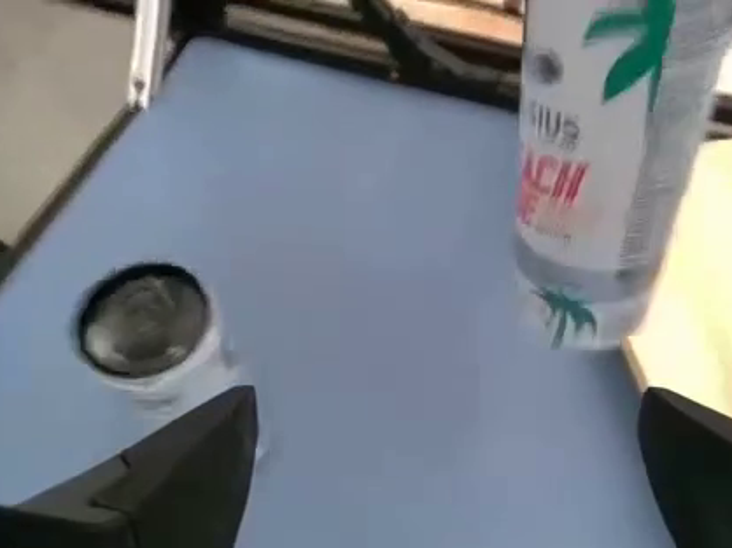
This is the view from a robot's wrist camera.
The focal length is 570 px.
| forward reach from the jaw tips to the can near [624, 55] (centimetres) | 6.9 |
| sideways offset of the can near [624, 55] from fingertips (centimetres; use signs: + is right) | 4.7 |
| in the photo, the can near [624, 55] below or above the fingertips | above |
